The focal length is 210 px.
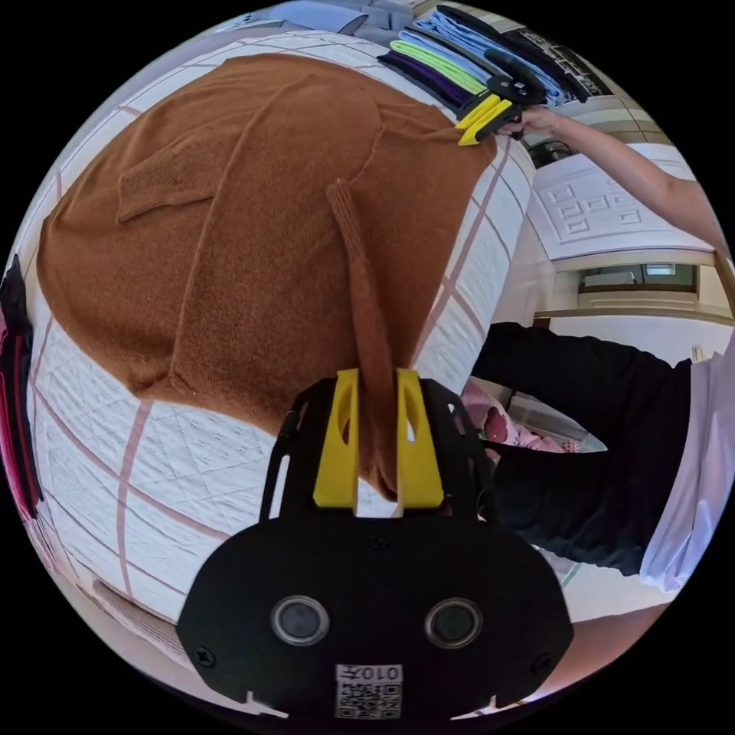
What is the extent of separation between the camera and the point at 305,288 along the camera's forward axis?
0.161 meters

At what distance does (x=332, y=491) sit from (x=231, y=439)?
0.475ft

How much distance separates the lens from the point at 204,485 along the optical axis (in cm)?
14.9

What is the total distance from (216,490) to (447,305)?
1.014 ft

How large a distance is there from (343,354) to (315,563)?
0.149 metres

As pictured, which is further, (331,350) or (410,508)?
(331,350)

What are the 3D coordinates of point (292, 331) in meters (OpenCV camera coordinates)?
(-0.062, -0.034, 0.162)

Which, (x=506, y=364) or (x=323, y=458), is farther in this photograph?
(x=506, y=364)

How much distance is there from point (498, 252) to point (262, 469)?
1.460 feet

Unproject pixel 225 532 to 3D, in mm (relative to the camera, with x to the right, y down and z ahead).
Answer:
(-151, 165, 158)

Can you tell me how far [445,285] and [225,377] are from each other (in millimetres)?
237

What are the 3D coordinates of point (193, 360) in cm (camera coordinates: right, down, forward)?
(-12.8, -1.0, 12.4)

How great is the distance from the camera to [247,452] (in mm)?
165

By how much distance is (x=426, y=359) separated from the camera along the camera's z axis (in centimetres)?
22.6

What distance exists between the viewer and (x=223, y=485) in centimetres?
15.7

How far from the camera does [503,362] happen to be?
1.322ft

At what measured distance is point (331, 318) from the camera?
170 millimetres

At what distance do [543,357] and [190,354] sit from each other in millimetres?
530

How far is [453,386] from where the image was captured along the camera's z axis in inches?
10.11

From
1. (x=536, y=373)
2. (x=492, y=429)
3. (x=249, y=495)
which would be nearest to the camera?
(x=249, y=495)

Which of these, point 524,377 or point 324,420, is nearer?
point 324,420

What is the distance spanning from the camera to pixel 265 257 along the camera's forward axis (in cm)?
12.6

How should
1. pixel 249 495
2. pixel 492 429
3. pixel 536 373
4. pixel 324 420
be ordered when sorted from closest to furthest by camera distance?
1. pixel 324 420
2. pixel 249 495
3. pixel 536 373
4. pixel 492 429
